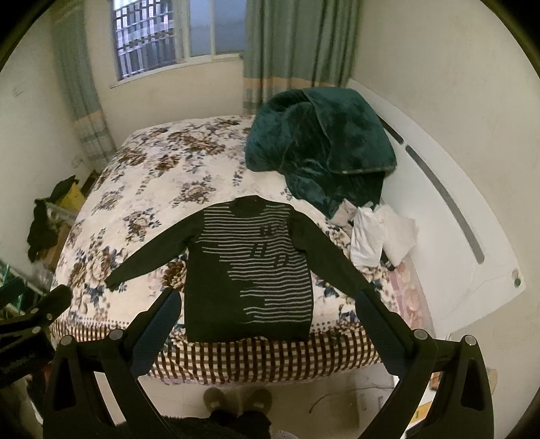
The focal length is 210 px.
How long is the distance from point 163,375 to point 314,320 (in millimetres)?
555

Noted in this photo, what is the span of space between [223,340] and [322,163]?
893 millimetres

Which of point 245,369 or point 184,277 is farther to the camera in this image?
point 184,277

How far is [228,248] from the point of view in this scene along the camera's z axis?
793mm

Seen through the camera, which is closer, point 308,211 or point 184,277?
point 184,277

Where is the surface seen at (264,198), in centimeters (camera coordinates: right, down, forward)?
(-2.0, -14.7, 96.0)

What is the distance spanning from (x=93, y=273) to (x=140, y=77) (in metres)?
1.617

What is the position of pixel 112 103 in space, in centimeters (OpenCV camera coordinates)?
(-147.2, -120.2, 126.0)

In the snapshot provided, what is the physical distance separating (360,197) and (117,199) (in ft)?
4.269

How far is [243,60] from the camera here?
119.7cm

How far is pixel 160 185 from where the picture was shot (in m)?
1.001

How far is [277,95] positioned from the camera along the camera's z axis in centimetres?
111.7

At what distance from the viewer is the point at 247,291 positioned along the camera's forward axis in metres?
0.686

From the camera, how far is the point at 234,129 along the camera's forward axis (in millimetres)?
1330

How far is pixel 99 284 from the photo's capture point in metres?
0.632

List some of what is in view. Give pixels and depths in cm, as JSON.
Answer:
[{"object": "floral bedspread", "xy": [142, 189], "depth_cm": 98.0}, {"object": "striped dark sweater", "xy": [250, 267], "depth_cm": 74.4}]

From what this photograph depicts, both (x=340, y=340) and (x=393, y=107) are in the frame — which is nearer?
(x=340, y=340)

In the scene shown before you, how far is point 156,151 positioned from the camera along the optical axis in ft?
3.927
